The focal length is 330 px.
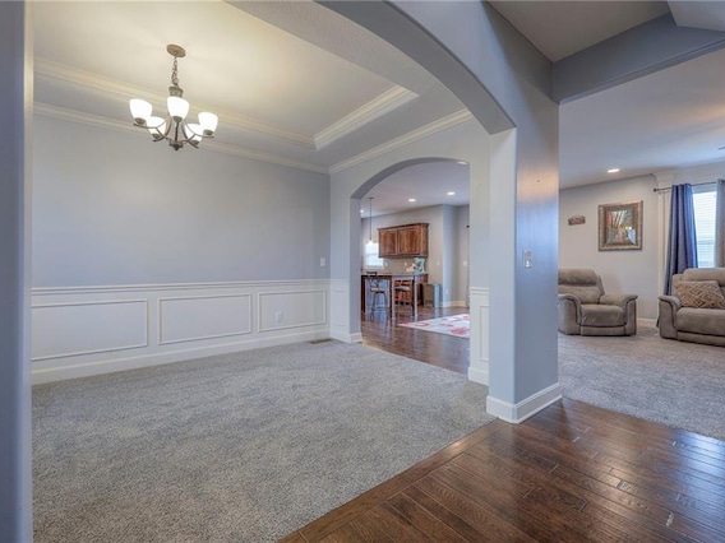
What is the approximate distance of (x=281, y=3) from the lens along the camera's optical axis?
5.86ft

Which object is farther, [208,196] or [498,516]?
[208,196]

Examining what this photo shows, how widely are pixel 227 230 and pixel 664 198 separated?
7168 millimetres

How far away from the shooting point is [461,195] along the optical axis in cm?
753

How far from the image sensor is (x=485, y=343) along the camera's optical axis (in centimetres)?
307

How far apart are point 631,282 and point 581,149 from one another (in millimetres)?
3125

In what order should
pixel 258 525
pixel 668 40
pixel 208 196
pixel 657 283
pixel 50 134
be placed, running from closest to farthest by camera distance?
pixel 258 525 < pixel 668 40 < pixel 50 134 < pixel 208 196 < pixel 657 283

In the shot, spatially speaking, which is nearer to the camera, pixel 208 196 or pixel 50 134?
pixel 50 134

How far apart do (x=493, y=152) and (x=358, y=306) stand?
2898mm

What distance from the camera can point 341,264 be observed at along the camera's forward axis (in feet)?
15.8

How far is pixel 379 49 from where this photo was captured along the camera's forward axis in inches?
86.1

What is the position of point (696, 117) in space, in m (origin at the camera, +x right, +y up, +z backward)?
(3.71, 1.71, -3.66)

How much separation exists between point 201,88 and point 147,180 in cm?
130

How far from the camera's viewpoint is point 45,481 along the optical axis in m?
1.64

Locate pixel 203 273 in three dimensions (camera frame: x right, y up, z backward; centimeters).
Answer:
(-193, -2, -395)

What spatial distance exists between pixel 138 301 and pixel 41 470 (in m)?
2.08

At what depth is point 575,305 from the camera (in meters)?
5.15

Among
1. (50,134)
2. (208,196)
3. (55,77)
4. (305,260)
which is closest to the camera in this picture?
(55,77)

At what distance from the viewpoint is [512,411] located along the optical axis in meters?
2.29

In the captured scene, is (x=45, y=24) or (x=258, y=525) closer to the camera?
(x=258, y=525)

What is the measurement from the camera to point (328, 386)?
2940 mm

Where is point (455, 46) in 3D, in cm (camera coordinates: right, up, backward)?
(49, 121, -176)

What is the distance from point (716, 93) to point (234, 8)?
4.31 metres
